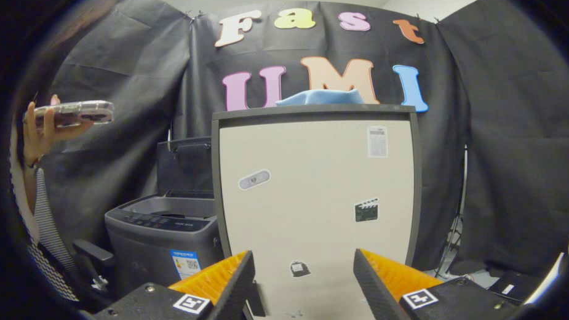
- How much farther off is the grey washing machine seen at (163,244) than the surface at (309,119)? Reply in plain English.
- The additional distance from the camera to the grey washing machine seen at (163,244), beyond the surface at (309,119), is 0.050 m.
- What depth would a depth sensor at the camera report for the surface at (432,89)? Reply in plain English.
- The z-distance from the camera to the surface at (432,89) is 0.774 m.
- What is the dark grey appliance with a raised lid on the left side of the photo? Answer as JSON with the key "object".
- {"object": "washing machine"}
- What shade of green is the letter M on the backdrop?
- The letter M isn't green; it is a peachy orange.
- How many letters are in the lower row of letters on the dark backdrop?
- Three letters
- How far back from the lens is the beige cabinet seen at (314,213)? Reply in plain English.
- In camera coordinates, the beige cabinet seen at (314,213) has a depth of 0.282 m.
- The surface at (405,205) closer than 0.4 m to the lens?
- yep
